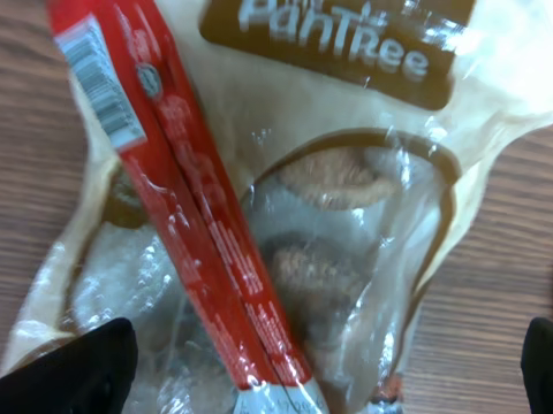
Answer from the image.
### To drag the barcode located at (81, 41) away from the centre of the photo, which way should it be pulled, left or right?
left

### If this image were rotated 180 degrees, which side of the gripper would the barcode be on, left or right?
right

